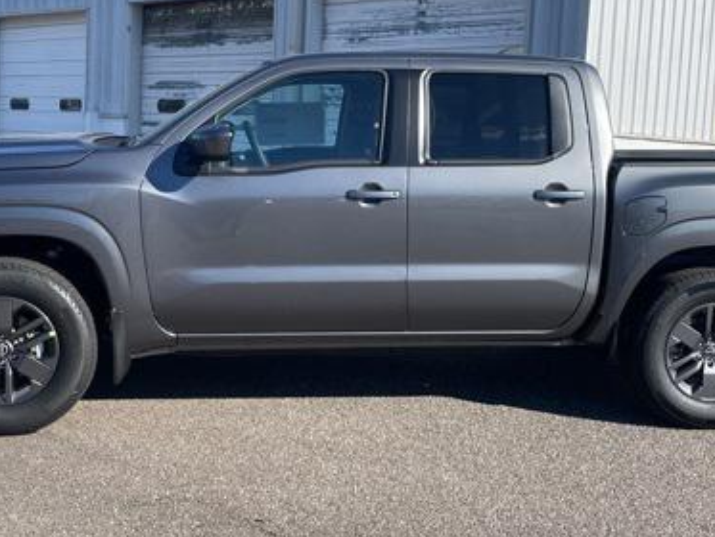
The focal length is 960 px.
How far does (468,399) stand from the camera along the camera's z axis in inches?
208

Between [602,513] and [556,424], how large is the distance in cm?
104

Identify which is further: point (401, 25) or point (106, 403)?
point (401, 25)

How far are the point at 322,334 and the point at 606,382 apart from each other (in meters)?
1.98

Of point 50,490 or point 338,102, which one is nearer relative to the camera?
point 50,490

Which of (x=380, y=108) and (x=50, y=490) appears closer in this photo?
(x=50, y=490)

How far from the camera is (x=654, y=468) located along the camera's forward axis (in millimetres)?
4354

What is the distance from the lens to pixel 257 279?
455 cm

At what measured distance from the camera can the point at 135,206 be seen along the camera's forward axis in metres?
4.42

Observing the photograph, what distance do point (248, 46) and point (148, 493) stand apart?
1003cm

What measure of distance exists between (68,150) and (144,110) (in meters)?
10.5

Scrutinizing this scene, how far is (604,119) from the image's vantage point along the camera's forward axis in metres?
4.82

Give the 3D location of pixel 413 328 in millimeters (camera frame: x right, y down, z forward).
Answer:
(274, 296, 4767)

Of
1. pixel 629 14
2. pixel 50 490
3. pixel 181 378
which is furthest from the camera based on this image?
pixel 629 14

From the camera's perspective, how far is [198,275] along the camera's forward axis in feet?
14.8

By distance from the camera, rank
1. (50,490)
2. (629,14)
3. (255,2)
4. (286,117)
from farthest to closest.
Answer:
1. (255,2)
2. (629,14)
3. (286,117)
4. (50,490)

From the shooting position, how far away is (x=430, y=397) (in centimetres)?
530

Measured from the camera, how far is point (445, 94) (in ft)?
15.6

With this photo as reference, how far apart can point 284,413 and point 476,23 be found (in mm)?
7020

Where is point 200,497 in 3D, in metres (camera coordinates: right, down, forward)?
(-0.63, 0.92, 3.94)

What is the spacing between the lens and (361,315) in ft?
15.4

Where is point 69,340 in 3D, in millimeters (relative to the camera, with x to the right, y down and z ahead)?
(-1328, 330, 4465)

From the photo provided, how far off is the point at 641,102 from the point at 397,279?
23.4ft
